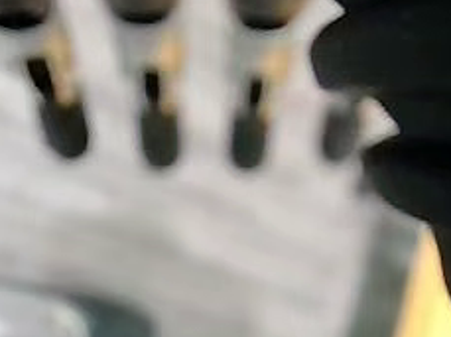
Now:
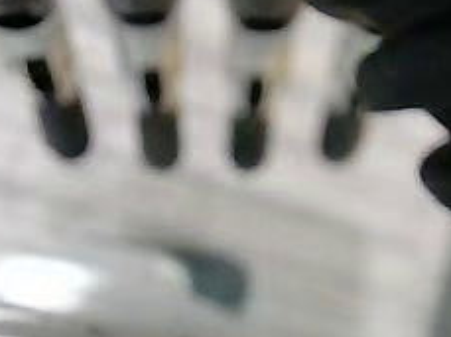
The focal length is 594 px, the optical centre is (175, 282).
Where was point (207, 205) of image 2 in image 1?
[115, 255]
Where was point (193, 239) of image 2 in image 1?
[96, 285]
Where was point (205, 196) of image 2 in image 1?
[114, 245]
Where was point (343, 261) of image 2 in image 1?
[247, 316]
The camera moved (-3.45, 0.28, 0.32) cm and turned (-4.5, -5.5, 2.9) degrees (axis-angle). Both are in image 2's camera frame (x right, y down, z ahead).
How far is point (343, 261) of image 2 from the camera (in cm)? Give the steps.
Match in image 1: (247, 316)
Lens distortion: small
With the camera's turn undone = (247, 316) rotated by (4.5, 5.5, -2.9) degrees = (306, 264)
Shift in x = 306 - 343 = -37 px
Pixels from centre = 306 - 175 = 131 px
Depth = (focal length × move right - pixels from centre × move ahead) / shift = (594 × (-3.45) - 131 × 0.32) / (-37) = (-2049.3 - 41.92) / (-37) = -2091.22 / (-37) = 56.5 cm
